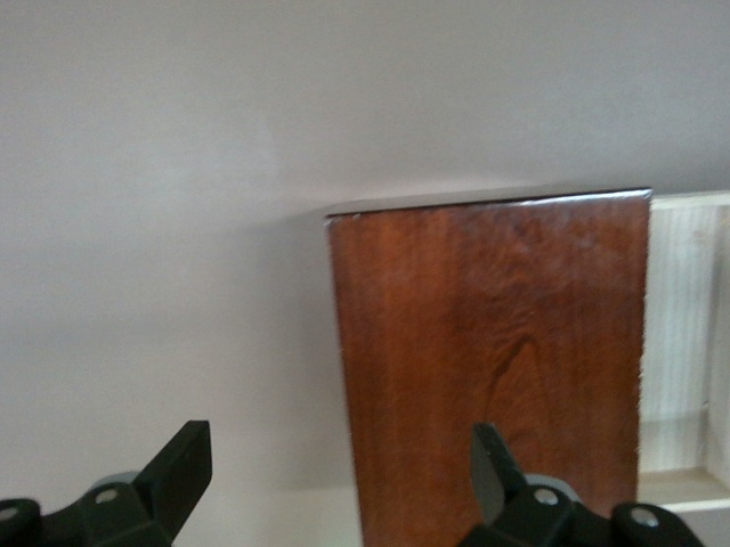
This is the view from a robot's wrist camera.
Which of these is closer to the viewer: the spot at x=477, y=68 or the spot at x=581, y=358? spot at x=581, y=358
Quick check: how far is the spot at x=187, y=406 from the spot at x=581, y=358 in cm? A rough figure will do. 51
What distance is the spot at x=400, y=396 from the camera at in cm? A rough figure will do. 38
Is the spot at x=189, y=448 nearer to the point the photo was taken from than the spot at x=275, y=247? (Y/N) Y.
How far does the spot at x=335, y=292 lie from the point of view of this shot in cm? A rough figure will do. 37
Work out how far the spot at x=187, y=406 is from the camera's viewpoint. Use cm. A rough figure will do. 62
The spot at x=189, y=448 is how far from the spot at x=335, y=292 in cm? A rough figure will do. 24
